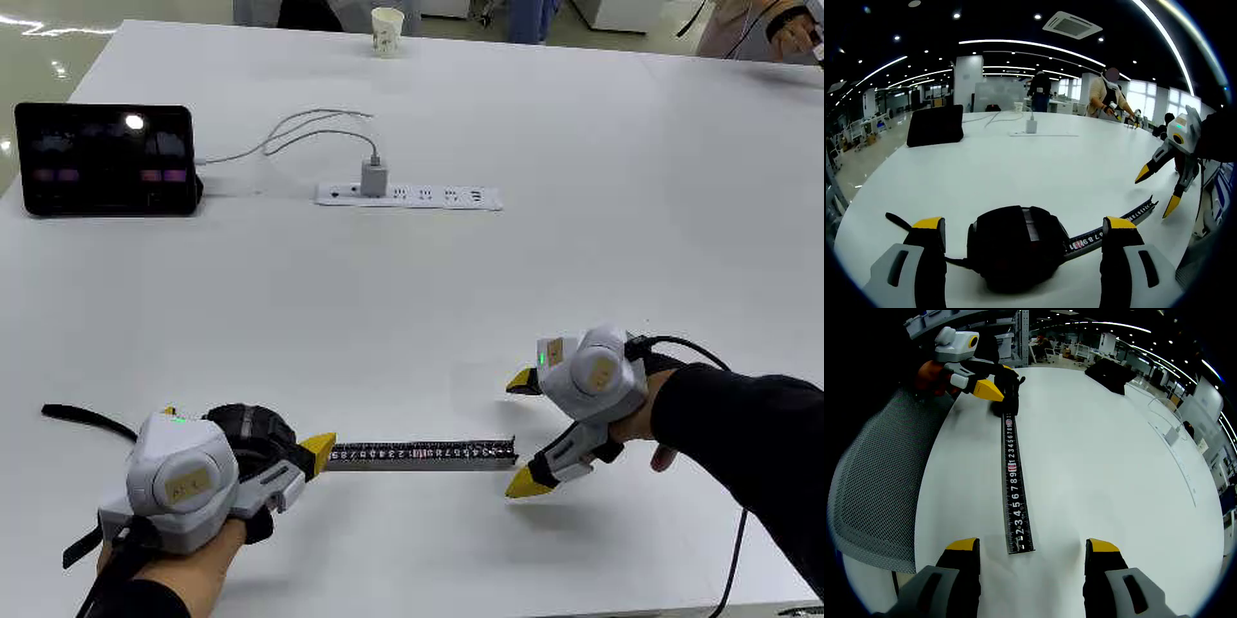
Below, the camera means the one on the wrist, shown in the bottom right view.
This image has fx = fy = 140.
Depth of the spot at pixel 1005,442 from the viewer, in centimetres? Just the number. 18.9
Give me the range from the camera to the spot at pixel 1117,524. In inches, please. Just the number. 5.5
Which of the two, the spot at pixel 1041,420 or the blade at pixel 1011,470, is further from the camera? spot at pixel 1041,420
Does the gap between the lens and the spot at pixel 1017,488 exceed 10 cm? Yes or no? Yes.
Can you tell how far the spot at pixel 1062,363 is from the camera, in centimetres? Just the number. 291.6
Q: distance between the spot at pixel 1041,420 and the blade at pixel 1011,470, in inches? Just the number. 5.1
